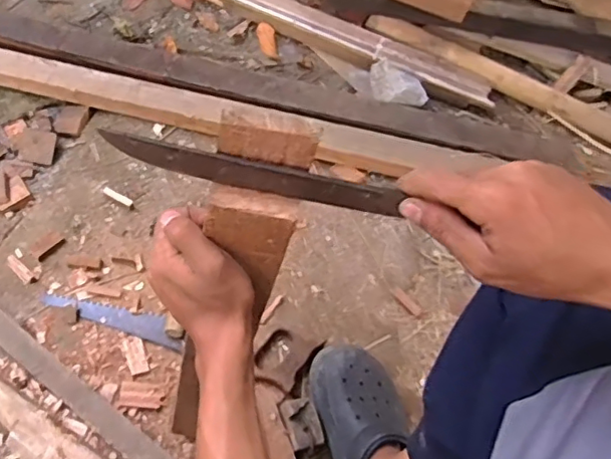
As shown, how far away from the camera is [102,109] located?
101.2 cm

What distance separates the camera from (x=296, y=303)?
0.944 metres

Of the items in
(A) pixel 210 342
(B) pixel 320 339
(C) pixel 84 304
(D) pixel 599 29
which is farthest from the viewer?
(D) pixel 599 29

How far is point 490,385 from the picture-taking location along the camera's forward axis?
555 millimetres

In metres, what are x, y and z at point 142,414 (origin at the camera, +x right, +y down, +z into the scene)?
(-0.236, 0.264, 0.796)

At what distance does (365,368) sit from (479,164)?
1.392ft

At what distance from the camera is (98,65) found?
1.012m

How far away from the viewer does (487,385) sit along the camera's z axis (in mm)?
559

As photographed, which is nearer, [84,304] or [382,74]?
[84,304]

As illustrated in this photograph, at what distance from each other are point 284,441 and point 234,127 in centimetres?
56.6

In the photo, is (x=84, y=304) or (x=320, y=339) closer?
(x=84, y=304)

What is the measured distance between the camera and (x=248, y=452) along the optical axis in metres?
0.389

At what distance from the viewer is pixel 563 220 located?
0.357 m

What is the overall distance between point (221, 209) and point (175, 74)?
72.5 centimetres

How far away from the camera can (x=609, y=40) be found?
1.237 metres

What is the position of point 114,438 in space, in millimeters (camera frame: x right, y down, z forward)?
(-251, 272, 719)

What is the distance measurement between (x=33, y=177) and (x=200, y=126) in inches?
12.53

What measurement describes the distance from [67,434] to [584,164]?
1.008 metres

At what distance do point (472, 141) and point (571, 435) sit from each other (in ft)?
2.280

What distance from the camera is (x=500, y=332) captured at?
0.559 meters

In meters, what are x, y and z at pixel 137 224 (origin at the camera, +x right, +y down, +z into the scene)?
(-0.285, -0.008, 0.924)

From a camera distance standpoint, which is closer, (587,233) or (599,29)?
(587,233)

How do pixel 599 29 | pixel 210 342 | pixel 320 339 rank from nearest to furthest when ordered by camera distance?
pixel 210 342
pixel 320 339
pixel 599 29
